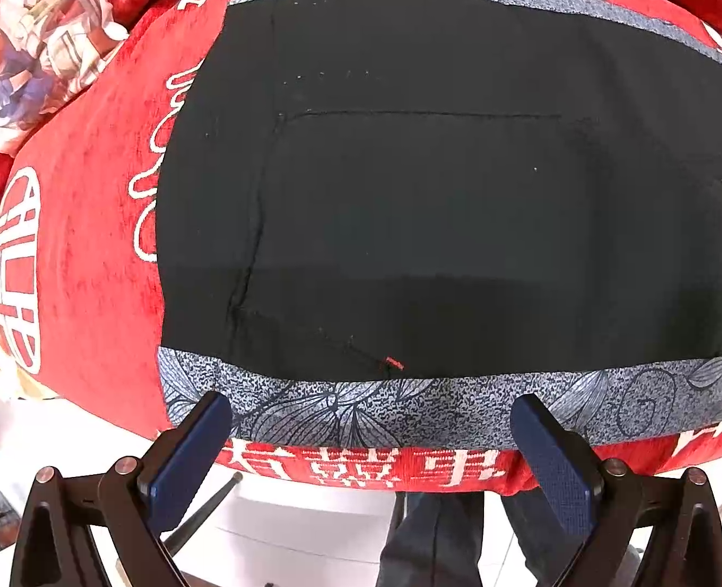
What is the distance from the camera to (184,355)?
16.5 cm

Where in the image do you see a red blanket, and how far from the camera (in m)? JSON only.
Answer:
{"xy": [90, 252], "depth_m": 0.199}

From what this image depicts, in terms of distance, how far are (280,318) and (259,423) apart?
0.058 m

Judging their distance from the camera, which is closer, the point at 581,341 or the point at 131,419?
the point at 581,341

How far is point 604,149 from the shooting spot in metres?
0.134

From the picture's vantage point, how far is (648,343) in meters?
0.128

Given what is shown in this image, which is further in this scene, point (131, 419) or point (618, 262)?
point (131, 419)

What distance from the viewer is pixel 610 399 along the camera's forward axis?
0.433ft

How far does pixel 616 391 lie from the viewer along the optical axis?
131mm

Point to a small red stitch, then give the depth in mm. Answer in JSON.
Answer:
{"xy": [393, 363], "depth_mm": 150}

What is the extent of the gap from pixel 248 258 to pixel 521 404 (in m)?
0.142

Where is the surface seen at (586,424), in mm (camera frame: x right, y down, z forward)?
(119, 70, 137)

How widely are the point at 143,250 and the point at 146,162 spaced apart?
65 millimetres

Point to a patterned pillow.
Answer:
(24,47)

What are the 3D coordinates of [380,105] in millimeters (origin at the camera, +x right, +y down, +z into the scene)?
(10, -100, 157)

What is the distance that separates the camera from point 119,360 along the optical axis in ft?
0.643

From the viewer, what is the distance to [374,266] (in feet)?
0.503

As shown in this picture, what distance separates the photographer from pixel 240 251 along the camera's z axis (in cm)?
16.5

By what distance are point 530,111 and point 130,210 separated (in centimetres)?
26.4
